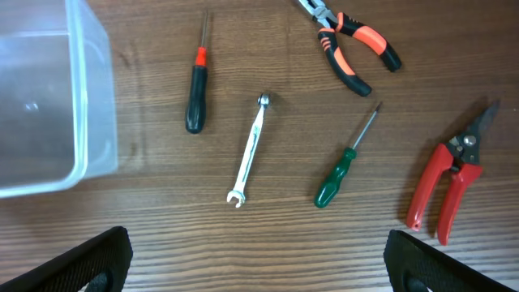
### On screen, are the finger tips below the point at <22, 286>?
No.

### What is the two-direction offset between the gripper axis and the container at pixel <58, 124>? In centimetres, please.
In the gripper frame, pointing the fingers straight at the container at pixel <58, 124> calls for a shift of 23.9 centimetres left and 3.6 centimetres down.

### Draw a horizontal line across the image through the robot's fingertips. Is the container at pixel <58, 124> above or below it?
The container at pixel <58, 124> appears above the robot's fingertips in the image.

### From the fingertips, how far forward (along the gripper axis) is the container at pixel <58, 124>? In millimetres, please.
221 millimetres.

